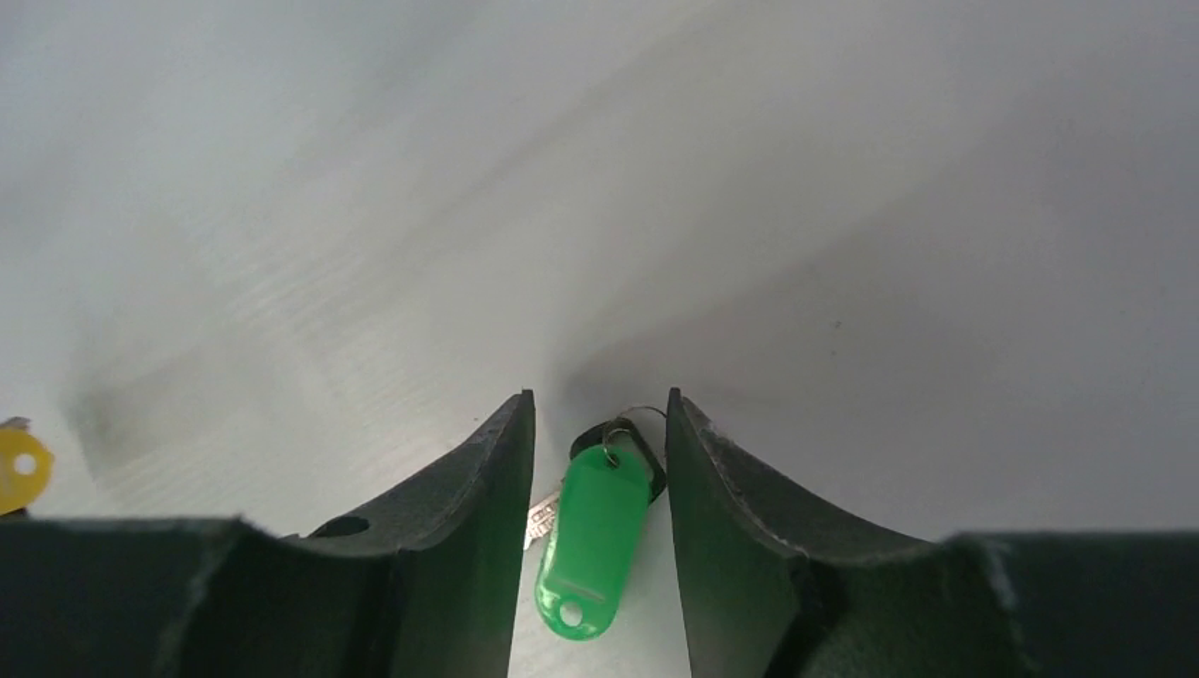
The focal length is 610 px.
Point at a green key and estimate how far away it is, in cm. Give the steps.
Location: (605, 483)
Endpoints: (567, 637), (621, 436)
Span in pixels = √((621 − 567)² + (637 − 436)²) = 208 px
Actual span ≈ 5.1 cm
Depth = focal length × actual span ÷ span in pixels = 610 × 5.1 ÷ 208 = 15.0 cm
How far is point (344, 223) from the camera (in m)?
0.17
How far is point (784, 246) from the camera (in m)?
0.16
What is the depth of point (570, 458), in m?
0.16
